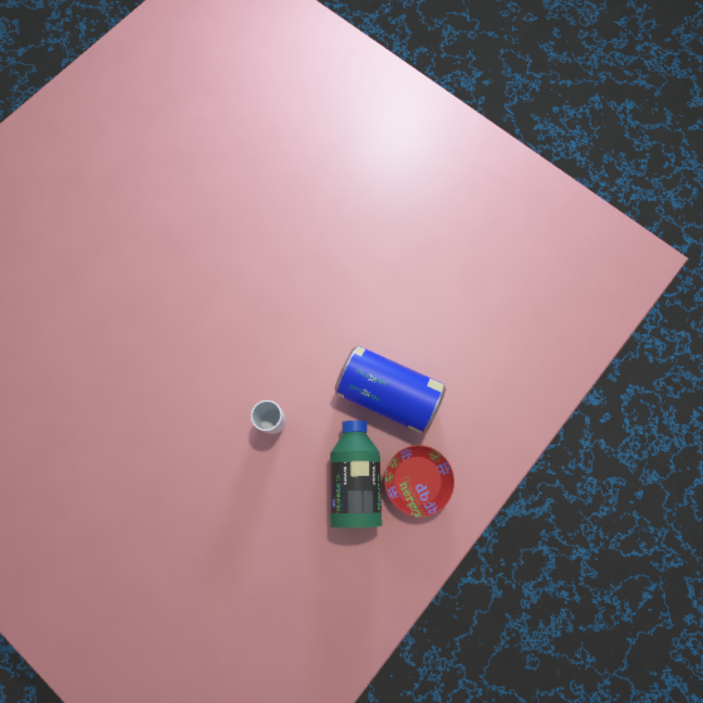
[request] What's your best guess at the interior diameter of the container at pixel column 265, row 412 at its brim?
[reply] ~3 centimeters.
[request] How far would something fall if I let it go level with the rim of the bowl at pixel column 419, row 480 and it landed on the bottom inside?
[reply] ~2 centimeters.
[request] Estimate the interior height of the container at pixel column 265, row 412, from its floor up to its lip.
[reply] ~5 centimeters.
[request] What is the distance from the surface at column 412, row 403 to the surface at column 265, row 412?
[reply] ~19 centimeters.
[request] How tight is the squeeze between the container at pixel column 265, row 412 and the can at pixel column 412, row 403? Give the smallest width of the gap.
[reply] ~7 centimeters.
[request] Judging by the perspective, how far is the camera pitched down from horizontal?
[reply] ~75°.
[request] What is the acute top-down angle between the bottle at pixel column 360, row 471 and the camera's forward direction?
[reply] ~1°.
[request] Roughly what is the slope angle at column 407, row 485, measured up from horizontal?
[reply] ~0°.
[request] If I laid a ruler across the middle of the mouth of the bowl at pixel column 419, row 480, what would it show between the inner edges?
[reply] ~8 centimeters.
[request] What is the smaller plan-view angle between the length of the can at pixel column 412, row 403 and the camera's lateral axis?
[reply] ~25°.
